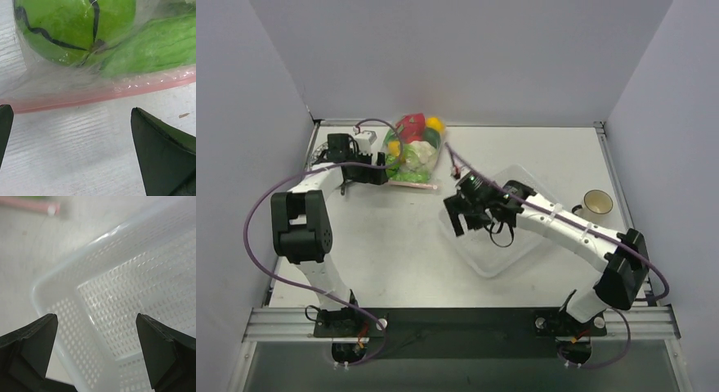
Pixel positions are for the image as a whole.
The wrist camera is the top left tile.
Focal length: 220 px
Q1. Find which of the green round fruit @ (68, 3) and the spot at (97, 52) lies farther from the camera.
A1. The spot at (97, 52).

Q2. Out of the spot at (87, 141) and the green pod @ (175, 39), which is closer in?
A2. The green pod @ (175, 39).

Q3. Tell me the distance from the viewpoint to the spot at (41, 15).
A3. 0.119 m.

Q4. What depth would a depth sensor at the camera report for the spot at (164, 23)?
A4. 0.174 m.

Q5. Work out how far the spot at (1, 117) is from the camera's viewpoint.
A5. 0.127 m.

Q6. Give me the range from the camera to the spot at (54, 161).
A6. 0.215 m.

Q7. Distance of the spot at (65, 95) from the lens?
A7. 0.204 m.

